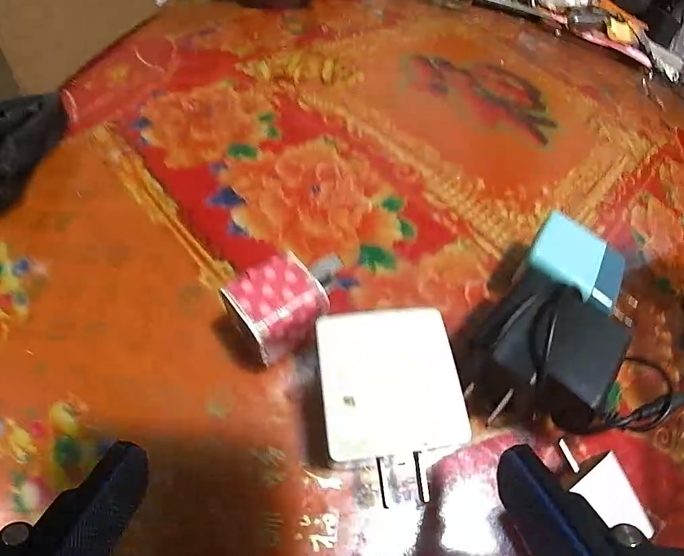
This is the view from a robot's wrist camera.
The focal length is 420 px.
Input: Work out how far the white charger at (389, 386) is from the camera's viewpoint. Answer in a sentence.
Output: Its depth is about 127 mm.
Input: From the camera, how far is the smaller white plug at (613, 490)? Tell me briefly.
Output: Approximately 109 mm.
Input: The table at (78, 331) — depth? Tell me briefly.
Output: 162 mm.
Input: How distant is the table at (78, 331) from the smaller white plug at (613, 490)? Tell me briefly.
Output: About 230 mm.
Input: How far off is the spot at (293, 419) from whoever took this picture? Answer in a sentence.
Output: I'd estimate 151 mm.
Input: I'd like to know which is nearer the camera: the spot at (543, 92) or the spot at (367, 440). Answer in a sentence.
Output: The spot at (367, 440) is nearer.
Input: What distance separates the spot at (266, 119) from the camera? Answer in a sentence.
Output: Its depth is about 253 mm.
